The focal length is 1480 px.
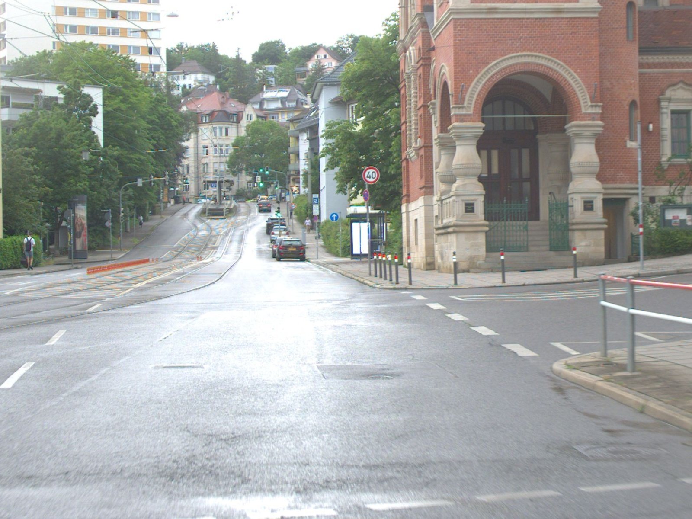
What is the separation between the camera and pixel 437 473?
9.43m

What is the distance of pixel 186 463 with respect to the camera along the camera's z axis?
988cm

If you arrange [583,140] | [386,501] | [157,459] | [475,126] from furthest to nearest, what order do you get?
[583,140]
[475,126]
[157,459]
[386,501]

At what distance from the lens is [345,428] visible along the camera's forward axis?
11.7 meters

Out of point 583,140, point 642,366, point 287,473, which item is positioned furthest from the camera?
point 583,140

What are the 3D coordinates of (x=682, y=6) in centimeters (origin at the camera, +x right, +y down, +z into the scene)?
(1203, -899, 5301)

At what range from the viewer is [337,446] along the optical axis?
35.0 feet

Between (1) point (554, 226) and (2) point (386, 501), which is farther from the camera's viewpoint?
(1) point (554, 226)

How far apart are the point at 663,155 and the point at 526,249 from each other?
23.6 feet

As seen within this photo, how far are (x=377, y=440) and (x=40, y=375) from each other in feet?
19.4

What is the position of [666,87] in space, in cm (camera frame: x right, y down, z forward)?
(1064, -567, 4929)

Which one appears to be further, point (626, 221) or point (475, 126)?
point (626, 221)

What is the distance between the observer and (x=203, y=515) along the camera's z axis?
8118mm

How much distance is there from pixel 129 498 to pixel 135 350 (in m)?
10.0

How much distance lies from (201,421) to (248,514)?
12.5ft

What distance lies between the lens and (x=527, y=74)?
48.6 meters

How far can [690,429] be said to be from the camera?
11.4 m

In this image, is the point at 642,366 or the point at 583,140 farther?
the point at 583,140

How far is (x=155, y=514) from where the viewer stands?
809 centimetres

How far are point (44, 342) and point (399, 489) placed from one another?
40.2 ft

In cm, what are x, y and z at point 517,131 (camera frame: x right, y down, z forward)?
(571, -423, 4924)

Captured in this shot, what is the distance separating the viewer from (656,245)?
148ft

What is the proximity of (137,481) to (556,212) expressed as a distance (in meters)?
41.0
